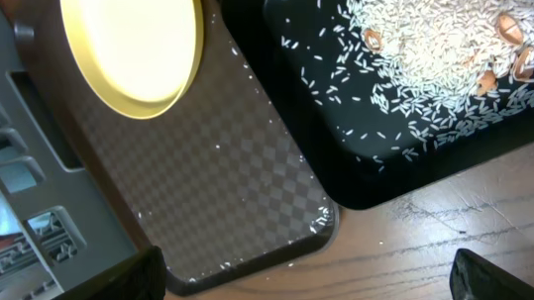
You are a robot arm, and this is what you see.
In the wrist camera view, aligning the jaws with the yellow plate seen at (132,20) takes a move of 17.1 centimetres to the left and 6.4 centimetres up.
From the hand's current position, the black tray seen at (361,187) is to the right.
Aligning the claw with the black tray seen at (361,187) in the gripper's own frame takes 4.3 centimetres to the right and 5.2 centimetres down.
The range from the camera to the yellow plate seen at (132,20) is 31.4 centimetres.
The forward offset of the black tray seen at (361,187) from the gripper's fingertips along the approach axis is 14.4 centimetres.
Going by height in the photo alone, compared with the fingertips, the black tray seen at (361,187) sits higher.
